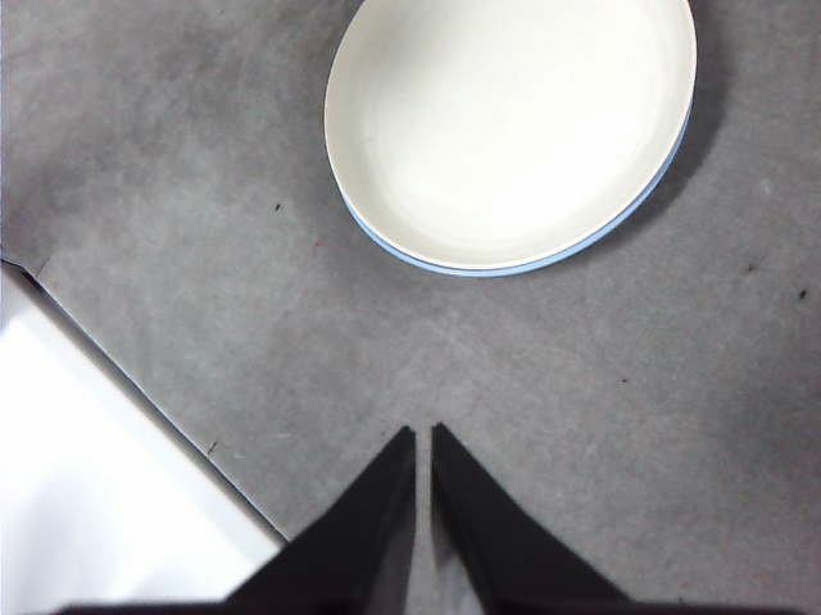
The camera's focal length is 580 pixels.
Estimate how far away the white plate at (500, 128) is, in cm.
32.5
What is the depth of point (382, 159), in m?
0.36
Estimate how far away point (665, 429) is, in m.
0.27
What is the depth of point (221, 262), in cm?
39.2
